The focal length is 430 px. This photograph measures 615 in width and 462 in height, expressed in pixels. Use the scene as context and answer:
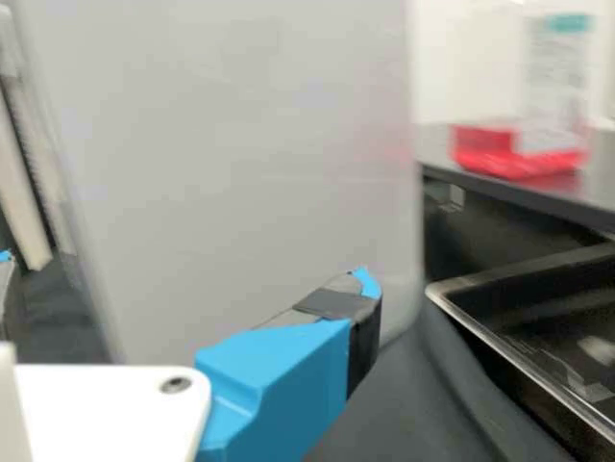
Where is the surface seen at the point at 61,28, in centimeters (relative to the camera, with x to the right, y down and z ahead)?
(-12.0, -10.0, 21.5)

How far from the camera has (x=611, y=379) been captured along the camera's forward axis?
313mm

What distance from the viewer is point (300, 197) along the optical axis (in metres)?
0.286

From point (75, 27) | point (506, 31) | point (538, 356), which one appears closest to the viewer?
point (75, 27)

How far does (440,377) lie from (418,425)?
4.1 cm

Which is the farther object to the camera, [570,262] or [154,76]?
[570,262]

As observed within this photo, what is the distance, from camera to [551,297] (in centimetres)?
40.1

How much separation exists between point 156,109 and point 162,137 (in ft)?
0.049

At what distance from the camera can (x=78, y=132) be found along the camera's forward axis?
0.227 metres

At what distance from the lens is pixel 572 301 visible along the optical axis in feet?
1.332

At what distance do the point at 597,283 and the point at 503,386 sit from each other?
0.183 metres

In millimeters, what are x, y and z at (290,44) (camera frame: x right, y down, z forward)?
(-9, -113, 261)

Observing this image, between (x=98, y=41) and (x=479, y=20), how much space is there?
23.9cm

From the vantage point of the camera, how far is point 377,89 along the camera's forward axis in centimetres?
30.7

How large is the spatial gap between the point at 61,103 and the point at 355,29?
183 mm

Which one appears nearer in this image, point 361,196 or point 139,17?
point 139,17

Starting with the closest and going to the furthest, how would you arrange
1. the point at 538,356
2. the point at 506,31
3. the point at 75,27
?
the point at 75,27 → the point at 506,31 → the point at 538,356

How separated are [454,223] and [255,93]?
476 mm

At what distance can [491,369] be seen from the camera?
0.312 m

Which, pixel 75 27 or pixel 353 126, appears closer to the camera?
pixel 75 27

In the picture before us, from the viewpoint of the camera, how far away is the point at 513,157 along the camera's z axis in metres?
0.293

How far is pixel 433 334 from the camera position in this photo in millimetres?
339

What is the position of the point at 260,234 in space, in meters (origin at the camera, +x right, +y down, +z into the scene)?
(-0.029, 0.001, 0.277)
